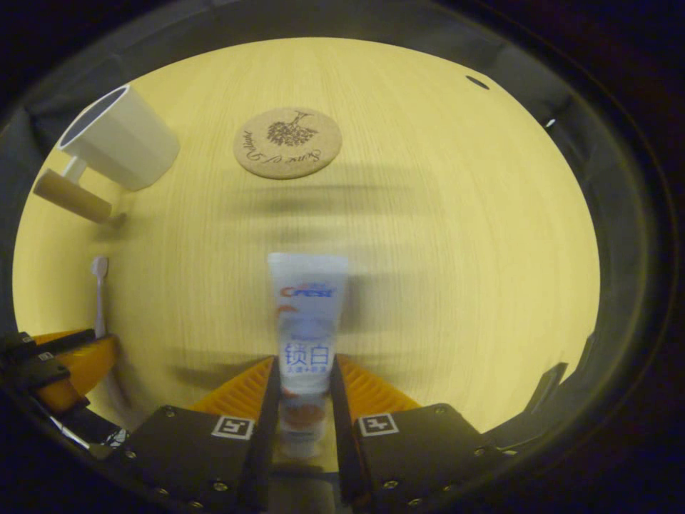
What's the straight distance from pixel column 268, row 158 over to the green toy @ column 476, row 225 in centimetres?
No green toy in view
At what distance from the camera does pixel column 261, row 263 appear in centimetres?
Roughly 14.9 centimetres
